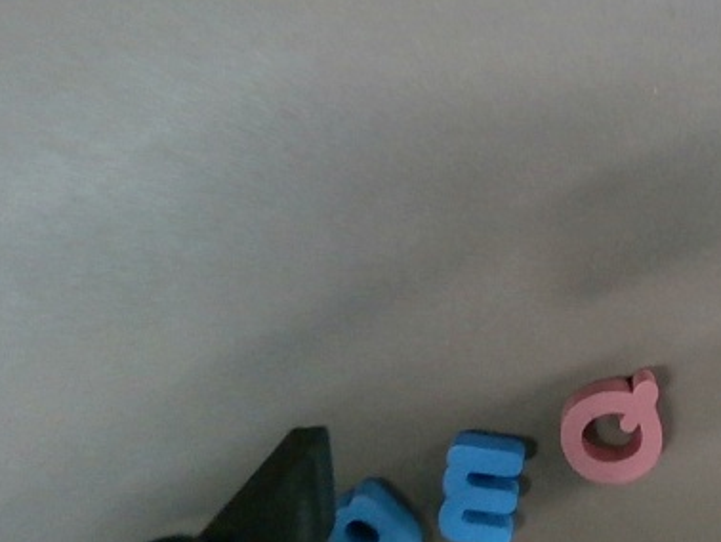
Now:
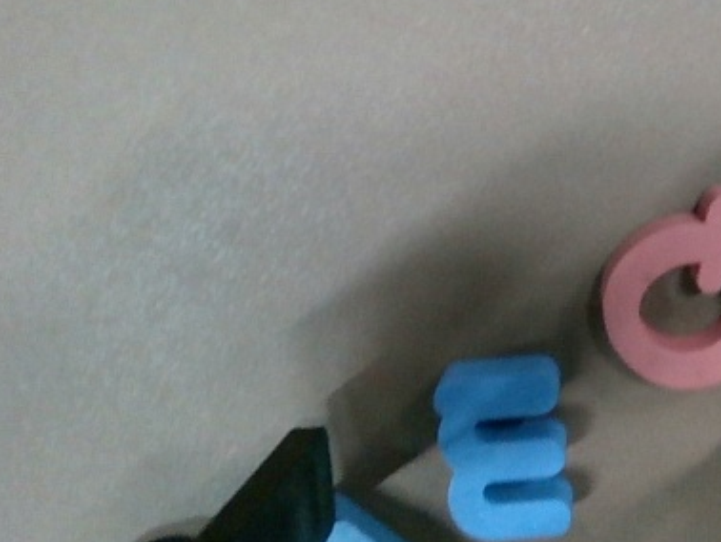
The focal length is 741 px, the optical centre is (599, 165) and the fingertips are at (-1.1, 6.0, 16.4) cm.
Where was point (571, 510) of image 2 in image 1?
[511, 536]
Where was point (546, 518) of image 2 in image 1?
[494, 537]
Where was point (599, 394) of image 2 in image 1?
[545, 471]
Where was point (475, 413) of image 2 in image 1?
[469, 467]
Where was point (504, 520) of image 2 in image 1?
[469, 533]
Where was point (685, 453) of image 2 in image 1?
[588, 518]
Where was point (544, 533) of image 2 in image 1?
out of view
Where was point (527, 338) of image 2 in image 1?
[510, 429]
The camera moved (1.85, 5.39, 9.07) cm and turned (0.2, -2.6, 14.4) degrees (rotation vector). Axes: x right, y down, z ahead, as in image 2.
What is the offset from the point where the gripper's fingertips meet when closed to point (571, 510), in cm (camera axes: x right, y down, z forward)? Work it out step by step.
In image 1: (511, 536)
Lens distortion: small
With the camera's turn undone = (511, 536) rotated by (-0.2, 2.6, -14.4) degrees = (640, 545)
Parallax in x = 640 - 571 = 69 px
Pixels from centre = 640 - 599 = 41 px
Depth = (focal length * move right - pixels from centre * move ahead) / parallax = (741 * 1.85 - 41 * 9.07) / 69 = (1370.85 - 371.87) / 69 = 998.98 / 69 = 14.5 cm
Right of the camera = (x - centre x) * depth / focal length = (571 - 599) * 14.5 / 741 = -0.5 cm
Down from the camera = (y - centre y) * depth / focal length = (510 - 165) * 14.5 / 741 = 6.8 cm
From the fingertips = (right, down, depth) - fingertips = (-0.5, 6.8, 14.5) - (-1.1, 6.0, 16.4) = (0.6, 0.8, -1.9) cm
If I closed now, would that point be between the fingertips? yes
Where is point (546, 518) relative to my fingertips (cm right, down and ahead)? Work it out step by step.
In image 1: (494, 537)
Lens distortion: small
With the camera's turn undone = (494, 537) rotated by (-0.2, 2.6, -14.4) degrees = (623, 550)
Parallax in x = 623 - 546 = 77 px
Pixels from centre = 623 - 599 = 24 px
Depth = (focal length * move right - pixels from centre * move ahead) / parallax = (741 * 1.85 - 24 * 9.07) / 77 = (1370.85 - 217.68) / 77 = 1153.17 / 77 = 15.0 cm
Right of the camera = (x - centre x) * depth / focal length = (546 - 599) * 15.0 / 741 = -1.1 cm
Down from the camera = (y - centre y) * depth / focal length = (518 - 165) * 15.0 / 741 = 7.1 cm
From the fingertips = (right, down, depth) - fingertips = (-1.1, 7.1, 15.0) - (-1.1, 6.0, 16.4) = (0.0, 1.1, -1.4) cm
If I closed now, would that point be between the fingertips? maybe
